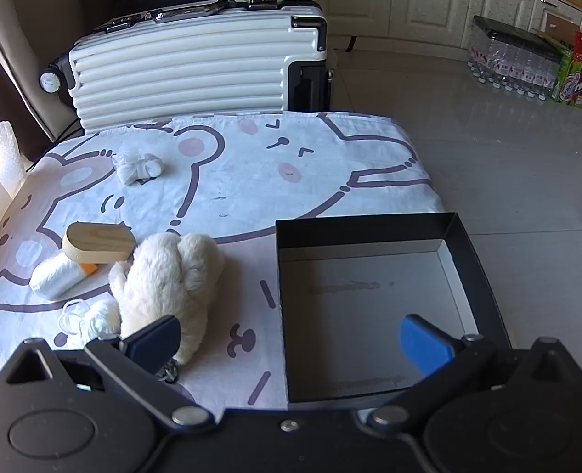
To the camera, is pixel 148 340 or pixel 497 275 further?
pixel 497 275

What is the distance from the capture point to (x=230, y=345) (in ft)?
1.058

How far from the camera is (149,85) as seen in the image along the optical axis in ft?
1.723

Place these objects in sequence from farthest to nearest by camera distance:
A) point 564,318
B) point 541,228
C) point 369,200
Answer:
point 541,228 → point 564,318 → point 369,200

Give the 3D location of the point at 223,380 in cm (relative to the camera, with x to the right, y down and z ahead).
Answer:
(-6.3, 13.7, 29.9)

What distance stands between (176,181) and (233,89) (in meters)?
0.201

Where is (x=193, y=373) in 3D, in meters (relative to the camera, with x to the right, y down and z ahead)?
(-0.095, 0.132, 0.303)

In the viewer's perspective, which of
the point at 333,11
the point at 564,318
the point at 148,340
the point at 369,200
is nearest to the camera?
the point at 148,340

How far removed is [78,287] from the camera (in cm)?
36.3

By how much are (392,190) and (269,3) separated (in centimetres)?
39.5

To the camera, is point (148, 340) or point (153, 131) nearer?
point (148, 340)

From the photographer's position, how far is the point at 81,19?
612mm

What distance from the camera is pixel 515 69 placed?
101.8 centimetres

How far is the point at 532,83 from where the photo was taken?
1.048 m

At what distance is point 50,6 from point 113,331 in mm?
702

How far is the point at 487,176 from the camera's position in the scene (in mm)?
753

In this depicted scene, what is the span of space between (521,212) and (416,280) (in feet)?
1.705

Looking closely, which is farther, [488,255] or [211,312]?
[488,255]

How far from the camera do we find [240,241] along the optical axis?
405mm

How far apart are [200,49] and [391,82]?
31.56 inches

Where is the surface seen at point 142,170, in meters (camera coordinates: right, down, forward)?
(-0.221, -0.098, 0.469)

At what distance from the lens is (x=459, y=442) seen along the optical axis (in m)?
0.045

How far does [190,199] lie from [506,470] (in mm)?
460
